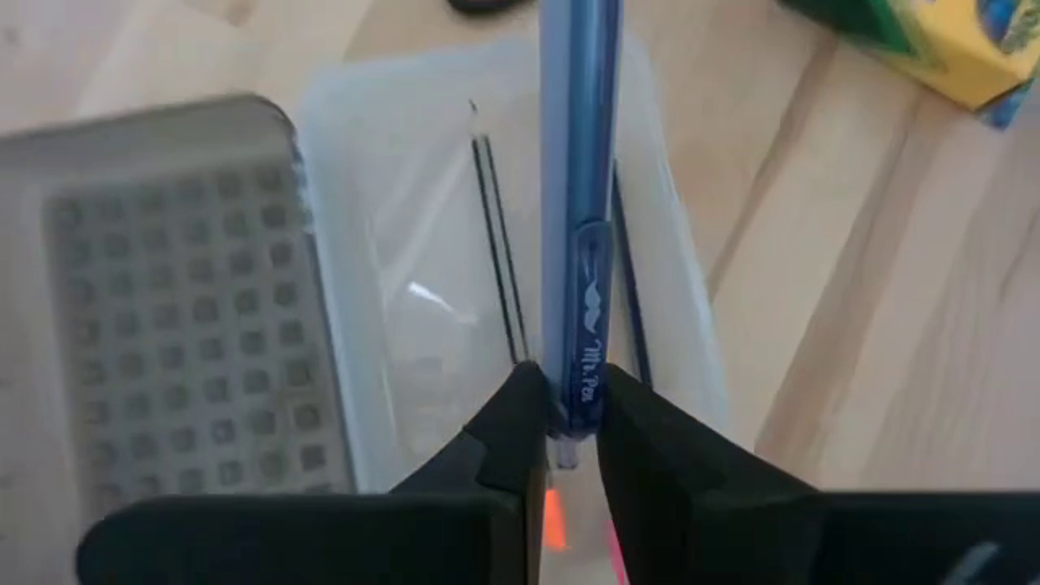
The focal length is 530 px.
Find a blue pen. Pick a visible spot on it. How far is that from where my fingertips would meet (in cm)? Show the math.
Where the fingertips would meet: pixel (572, 389), depth: about 11.0 cm
Blue pen: pixel (582, 359), depth: about 9.0 cm
Forward = object depth - fingertip depth = 9.0 - 11.0 = -2.0 cm
Right of the fingertips: about 0.0 cm
Down from the fingertips: about -0.8 cm
Straight-line distance = sqrt(forward^2 + right^2 + down^2) = sqrt((-2.0)^2 + 0.0^2 + (-0.8)^2) = 2.2 cm
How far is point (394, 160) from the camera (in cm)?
22.4
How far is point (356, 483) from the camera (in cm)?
21.2
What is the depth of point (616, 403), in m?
0.086
